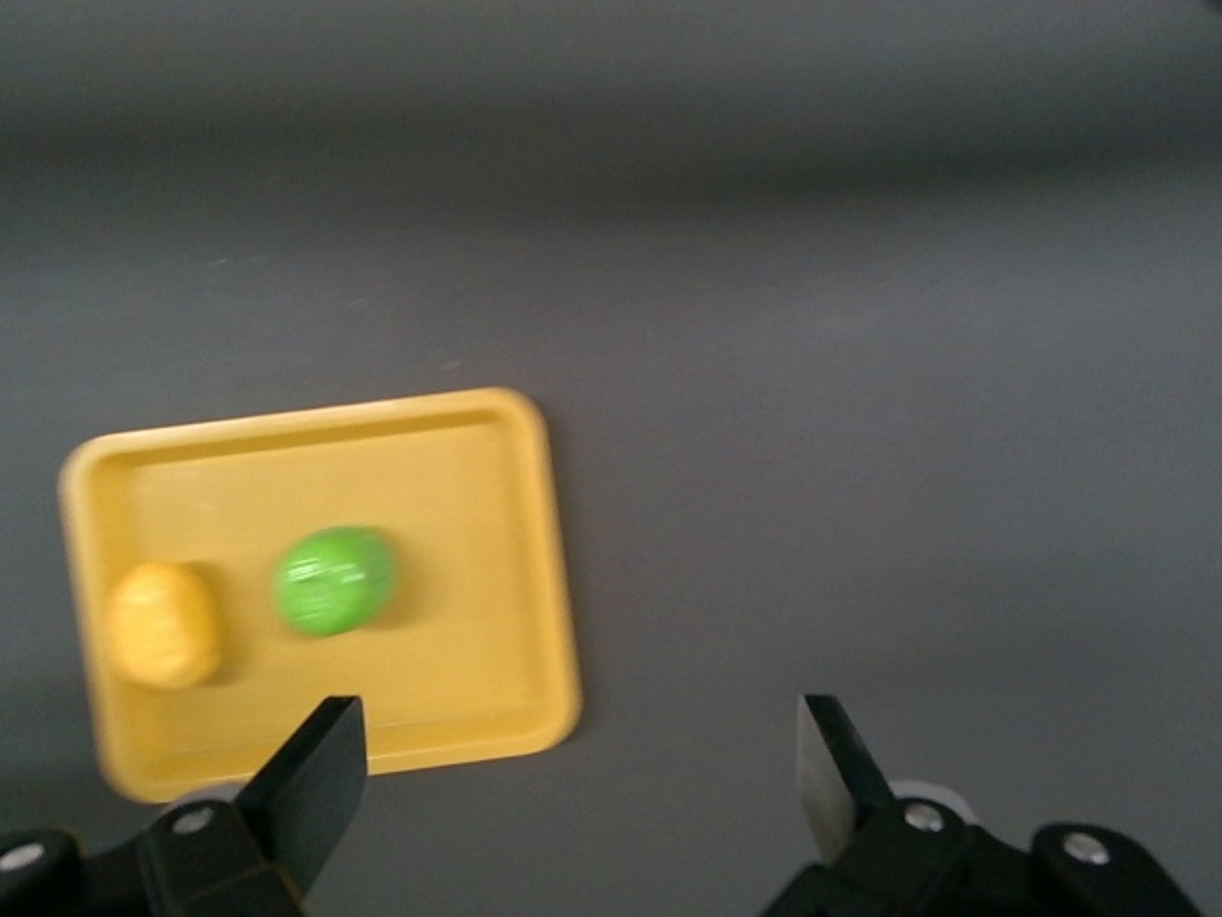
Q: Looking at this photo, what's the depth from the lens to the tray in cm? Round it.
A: 54 cm
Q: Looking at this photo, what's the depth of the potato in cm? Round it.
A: 49 cm
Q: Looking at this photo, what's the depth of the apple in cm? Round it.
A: 49 cm
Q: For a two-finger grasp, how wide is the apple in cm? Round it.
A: 8 cm
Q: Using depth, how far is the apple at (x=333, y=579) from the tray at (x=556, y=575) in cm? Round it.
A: 15 cm
